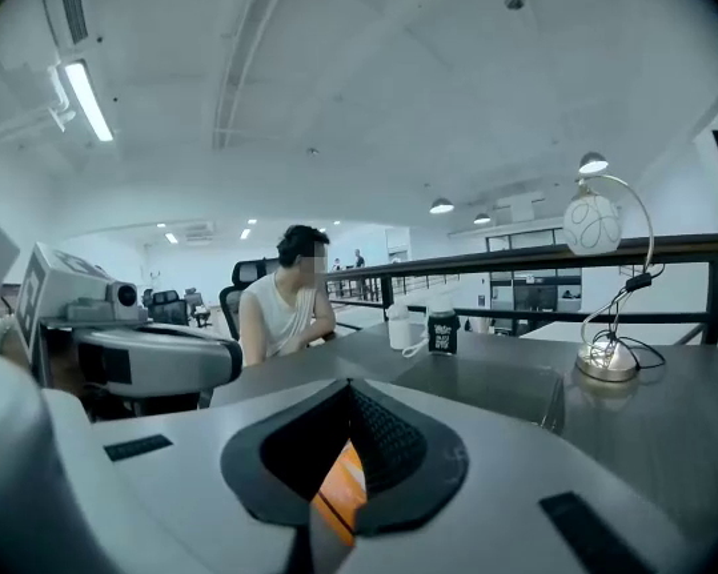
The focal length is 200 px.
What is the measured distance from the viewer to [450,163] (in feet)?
12.52

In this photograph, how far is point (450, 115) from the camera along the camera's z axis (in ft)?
8.41

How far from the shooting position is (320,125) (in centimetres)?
273.7

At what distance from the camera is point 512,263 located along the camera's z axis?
59.2 cm

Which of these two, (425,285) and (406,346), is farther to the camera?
(425,285)

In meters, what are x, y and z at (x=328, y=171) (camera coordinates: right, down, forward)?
(-0.593, -2.285, 3.628)

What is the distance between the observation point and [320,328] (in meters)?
0.92

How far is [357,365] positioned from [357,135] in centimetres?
384.1

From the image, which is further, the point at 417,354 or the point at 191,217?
the point at 191,217

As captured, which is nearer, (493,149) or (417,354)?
(417,354)

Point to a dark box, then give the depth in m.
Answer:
(484, 382), 0.356 m

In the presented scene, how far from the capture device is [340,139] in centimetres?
311.8

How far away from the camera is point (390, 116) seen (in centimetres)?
265.9

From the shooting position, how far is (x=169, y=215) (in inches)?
102.05

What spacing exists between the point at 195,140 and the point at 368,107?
9.075ft

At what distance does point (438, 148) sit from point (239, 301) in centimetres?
432.6

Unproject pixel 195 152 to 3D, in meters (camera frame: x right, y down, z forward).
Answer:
(-2.681, -2.228, 2.380)

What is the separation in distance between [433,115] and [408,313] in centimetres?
366.4
